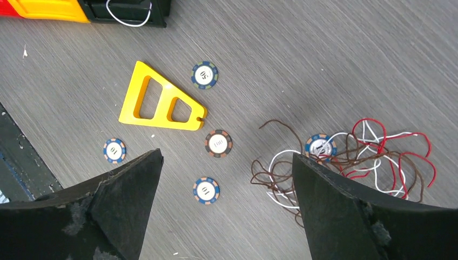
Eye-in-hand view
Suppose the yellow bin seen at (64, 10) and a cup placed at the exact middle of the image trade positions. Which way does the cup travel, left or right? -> Left
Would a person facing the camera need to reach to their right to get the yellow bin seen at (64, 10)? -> Yes
